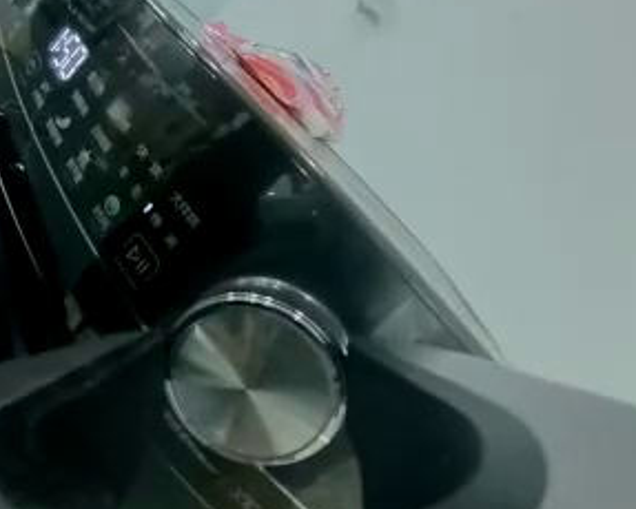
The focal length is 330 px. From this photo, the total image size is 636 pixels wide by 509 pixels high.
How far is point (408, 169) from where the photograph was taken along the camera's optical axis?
82.2 centimetres

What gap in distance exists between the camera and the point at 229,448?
11.0 cm

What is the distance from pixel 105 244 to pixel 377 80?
2.805ft

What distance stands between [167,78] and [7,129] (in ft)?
0.40

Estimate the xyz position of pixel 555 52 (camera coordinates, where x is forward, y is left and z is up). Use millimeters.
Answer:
(690, -642, 481)

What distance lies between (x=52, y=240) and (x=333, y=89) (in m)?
0.41

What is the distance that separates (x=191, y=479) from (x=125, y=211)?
0.396 ft

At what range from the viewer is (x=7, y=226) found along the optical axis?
0.440ft

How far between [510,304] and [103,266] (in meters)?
0.90

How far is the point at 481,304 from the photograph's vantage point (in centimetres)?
82.6

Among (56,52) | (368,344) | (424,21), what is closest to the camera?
(368,344)

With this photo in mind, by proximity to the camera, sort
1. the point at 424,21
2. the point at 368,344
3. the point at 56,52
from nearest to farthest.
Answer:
the point at 368,344 → the point at 56,52 → the point at 424,21

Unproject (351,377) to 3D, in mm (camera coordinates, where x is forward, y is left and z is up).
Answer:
(101, -10, -37)

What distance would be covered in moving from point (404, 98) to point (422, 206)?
0.28 meters

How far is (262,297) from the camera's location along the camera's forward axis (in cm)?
10.1

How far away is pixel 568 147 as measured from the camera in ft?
2.38

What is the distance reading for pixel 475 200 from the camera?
797mm

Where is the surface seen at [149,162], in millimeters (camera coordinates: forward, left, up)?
(119, 68, 36)

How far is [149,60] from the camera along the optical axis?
11.5 centimetres

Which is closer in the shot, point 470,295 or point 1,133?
point 1,133

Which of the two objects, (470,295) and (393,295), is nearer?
(393,295)

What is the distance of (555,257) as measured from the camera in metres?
0.77

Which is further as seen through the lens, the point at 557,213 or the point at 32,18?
the point at 557,213
